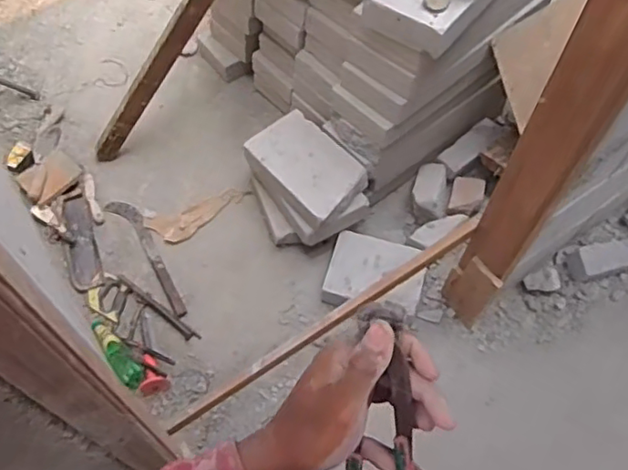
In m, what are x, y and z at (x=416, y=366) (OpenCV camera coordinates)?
(0.070, 0.090, 0.428)

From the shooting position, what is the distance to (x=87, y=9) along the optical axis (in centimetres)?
227.9

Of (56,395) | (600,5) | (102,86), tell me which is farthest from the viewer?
(102,86)

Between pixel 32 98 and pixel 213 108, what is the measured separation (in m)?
0.651

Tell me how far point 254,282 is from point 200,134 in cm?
59.1

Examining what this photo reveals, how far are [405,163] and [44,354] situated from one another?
4.686 ft

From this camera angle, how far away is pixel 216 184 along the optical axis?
6.289 feet

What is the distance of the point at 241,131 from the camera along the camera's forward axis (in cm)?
200.6

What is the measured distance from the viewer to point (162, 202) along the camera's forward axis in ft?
6.157

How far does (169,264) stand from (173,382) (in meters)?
0.355

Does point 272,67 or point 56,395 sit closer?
point 56,395

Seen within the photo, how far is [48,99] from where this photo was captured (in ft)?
6.778

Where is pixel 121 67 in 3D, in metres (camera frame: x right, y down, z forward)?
(-0.708, -0.616, 2.180)

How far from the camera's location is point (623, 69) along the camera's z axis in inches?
34.33

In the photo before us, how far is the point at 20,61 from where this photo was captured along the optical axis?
85.16 inches

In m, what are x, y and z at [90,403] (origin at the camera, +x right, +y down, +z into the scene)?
(-0.223, 0.168, 0.595)

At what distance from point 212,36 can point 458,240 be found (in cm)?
117.1

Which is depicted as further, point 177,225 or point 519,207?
point 177,225

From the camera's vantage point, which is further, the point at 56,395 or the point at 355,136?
the point at 355,136

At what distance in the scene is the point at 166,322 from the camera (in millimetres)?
1661

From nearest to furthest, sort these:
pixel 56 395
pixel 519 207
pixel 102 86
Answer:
pixel 56 395 < pixel 519 207 < pixel 102 86

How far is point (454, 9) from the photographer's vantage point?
130.2cm

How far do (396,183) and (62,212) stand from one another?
101.7cm
